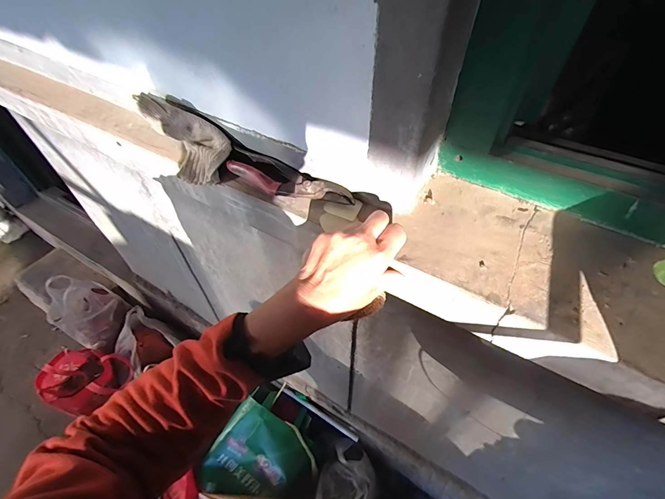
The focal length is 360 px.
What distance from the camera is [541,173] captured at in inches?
15.28

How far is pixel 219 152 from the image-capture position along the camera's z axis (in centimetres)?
47.4

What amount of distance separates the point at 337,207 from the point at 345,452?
40.23 inches

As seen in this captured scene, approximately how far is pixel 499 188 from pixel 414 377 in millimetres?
410

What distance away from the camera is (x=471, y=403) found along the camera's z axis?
2.062 feet

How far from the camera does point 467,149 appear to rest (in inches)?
16.32

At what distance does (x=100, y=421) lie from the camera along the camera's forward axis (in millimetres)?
317

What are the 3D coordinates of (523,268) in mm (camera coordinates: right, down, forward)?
(196, 19, 365)

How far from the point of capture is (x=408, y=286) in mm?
397

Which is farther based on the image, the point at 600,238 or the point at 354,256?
the point at 600,238

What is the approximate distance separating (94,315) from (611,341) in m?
1.617

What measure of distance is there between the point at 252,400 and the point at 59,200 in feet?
4.909

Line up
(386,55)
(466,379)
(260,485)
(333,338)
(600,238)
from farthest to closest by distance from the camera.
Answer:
1. (260,485)
2. (333,338)
3. (466,379)
4. (600,238)
5. (386,55)

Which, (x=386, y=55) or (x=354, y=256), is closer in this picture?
(x=386, y=55)

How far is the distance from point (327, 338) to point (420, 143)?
1.835 feet

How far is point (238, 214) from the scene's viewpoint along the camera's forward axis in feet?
1.658

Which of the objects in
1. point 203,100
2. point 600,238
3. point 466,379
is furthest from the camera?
point 466,379

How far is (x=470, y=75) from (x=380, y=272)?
0.752ft

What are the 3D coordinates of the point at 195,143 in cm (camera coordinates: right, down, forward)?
(-19.3, -14.9, 49.9)

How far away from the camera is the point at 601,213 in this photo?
37.8 centimetres

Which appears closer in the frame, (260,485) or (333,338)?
(333,338)

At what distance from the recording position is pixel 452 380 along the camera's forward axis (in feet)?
1.969

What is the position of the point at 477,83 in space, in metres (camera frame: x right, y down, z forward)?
(0.153, -0.175, 0.374)
